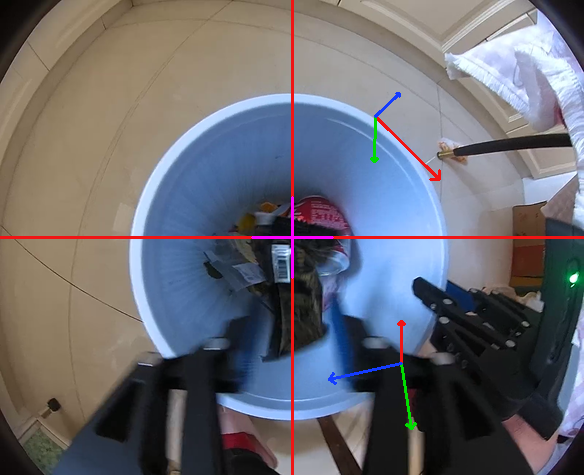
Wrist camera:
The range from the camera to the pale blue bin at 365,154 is 166 mm.
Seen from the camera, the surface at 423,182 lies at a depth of 145 mm.
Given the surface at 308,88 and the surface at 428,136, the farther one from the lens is the surface at 428,136.
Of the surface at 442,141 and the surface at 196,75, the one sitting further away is the surface at 442,141.
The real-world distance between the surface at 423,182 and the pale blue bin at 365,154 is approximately 53 mm.
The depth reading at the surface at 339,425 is 399 mm.
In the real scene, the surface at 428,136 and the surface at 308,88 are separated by 351 mm, point to point.
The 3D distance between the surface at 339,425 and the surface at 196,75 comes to 860 mm.
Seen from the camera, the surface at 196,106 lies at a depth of 353 mm.
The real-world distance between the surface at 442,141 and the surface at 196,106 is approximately 637 mm.
